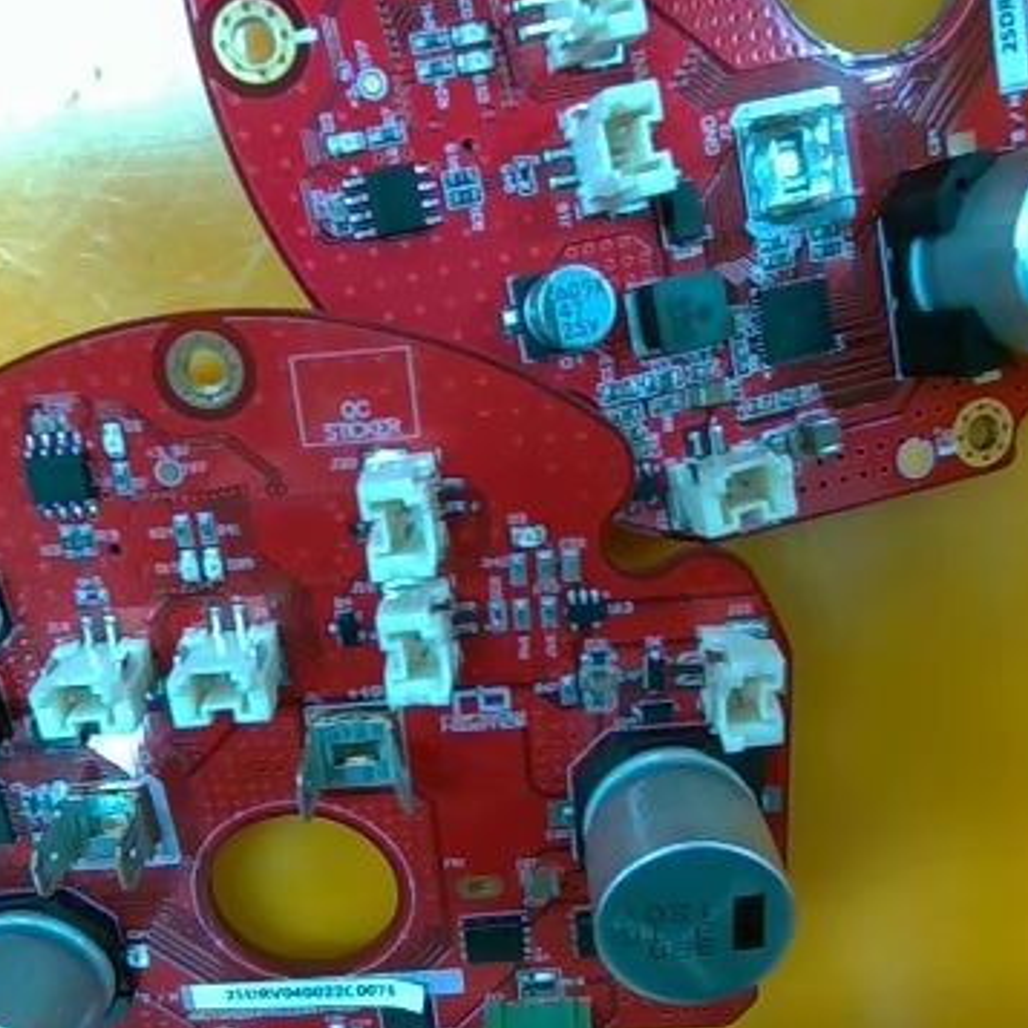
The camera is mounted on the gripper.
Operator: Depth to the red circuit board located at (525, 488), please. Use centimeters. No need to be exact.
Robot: I'd estimate 9 centimeters.
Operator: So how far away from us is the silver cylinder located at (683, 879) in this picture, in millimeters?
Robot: Somewhere near 90 millimeters.
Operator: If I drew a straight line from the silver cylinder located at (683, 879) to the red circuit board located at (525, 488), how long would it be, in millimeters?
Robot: approx 34 millimeters
